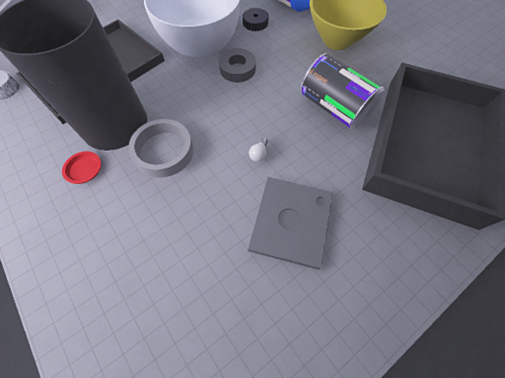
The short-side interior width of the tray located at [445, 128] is 0.15 meters.
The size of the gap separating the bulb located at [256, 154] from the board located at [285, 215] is 0.03 meters.
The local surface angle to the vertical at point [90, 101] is 0°.
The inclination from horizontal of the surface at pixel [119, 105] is 90°.
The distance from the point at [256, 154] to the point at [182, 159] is 0.11 meters.
